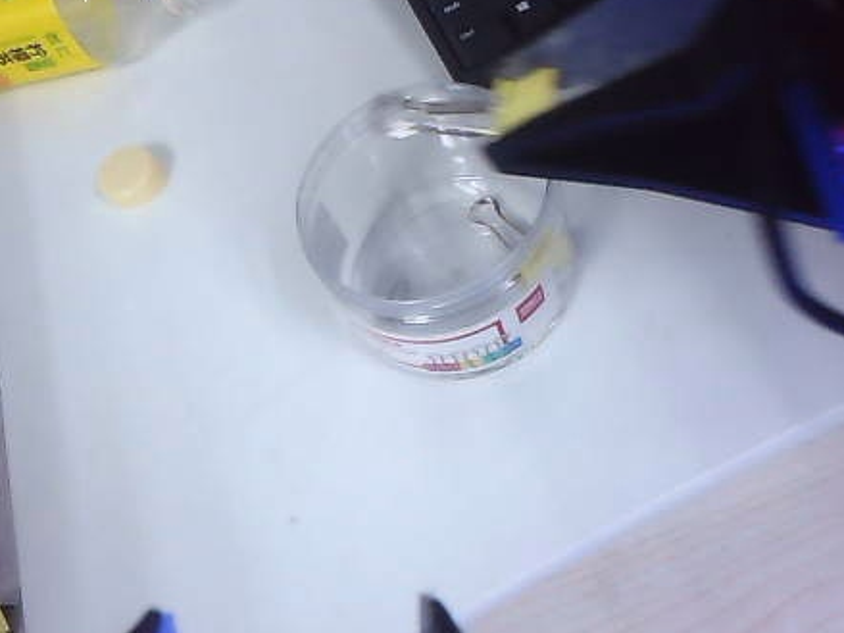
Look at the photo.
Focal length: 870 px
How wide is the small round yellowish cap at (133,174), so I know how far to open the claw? 0.034 m.
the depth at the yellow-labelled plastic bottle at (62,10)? 0.469 m.
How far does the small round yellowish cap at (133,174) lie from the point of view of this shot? 0.448 m.
